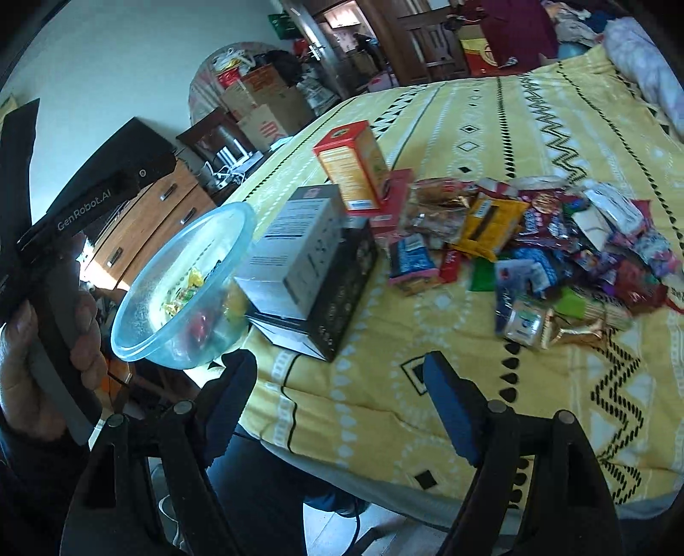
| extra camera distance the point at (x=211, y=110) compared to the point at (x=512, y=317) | 1.230 m |
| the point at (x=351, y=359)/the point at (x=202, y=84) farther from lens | the point at (x=202, y=84) |
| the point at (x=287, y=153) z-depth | 0.898 m |
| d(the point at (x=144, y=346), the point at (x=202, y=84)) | 2.077 m |
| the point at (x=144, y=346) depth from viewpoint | 0.252 m |
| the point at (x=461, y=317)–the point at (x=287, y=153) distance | 0.894 m |
